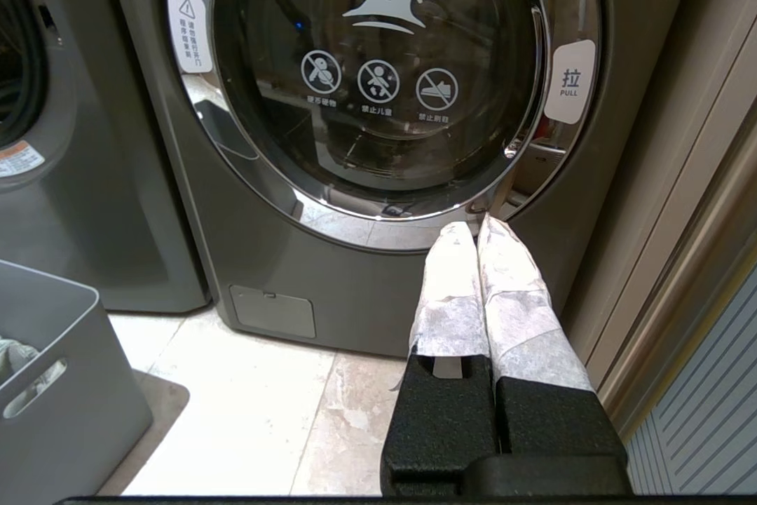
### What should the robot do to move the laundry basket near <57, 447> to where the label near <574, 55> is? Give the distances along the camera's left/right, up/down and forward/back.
0.661 metres to the right / 0.495 metres up / 0.037 metres back

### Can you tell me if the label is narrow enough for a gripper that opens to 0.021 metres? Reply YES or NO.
NO

